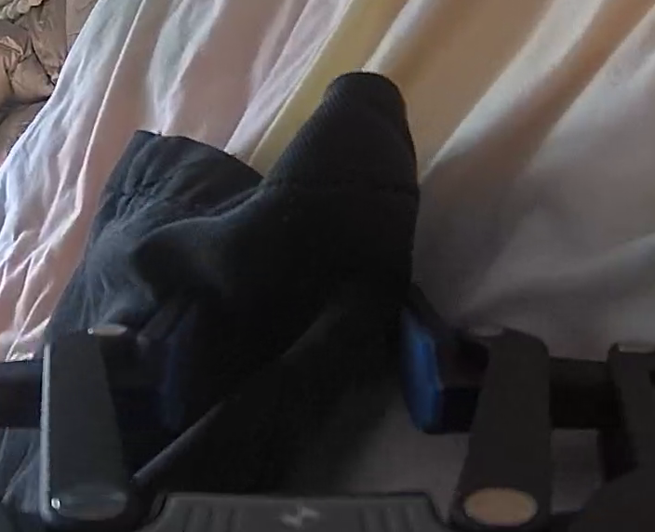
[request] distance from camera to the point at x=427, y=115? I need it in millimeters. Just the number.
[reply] 184
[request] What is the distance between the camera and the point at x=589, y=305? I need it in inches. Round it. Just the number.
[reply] 5
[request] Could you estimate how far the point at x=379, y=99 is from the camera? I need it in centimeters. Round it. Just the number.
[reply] 13
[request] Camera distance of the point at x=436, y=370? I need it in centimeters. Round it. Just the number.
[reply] 10
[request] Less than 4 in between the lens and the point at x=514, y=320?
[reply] nope
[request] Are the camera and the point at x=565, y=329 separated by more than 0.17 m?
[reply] nope
